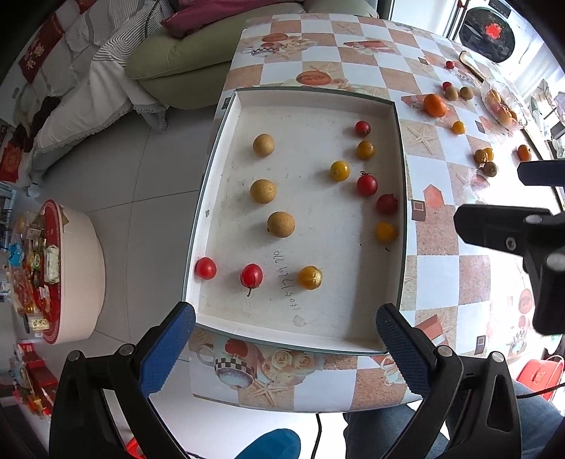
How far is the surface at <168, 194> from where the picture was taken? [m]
0.895 metres
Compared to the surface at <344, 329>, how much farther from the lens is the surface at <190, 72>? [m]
0.391 metres
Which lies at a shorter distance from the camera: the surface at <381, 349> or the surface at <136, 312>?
The surface at <381, 349>
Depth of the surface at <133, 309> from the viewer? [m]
0.839 metres
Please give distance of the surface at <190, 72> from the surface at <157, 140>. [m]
0.503 metres
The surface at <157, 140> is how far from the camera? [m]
0.961 metres
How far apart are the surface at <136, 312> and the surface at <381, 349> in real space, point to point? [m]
1.072 metres
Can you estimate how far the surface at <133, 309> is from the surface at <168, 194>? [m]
0.586 metres
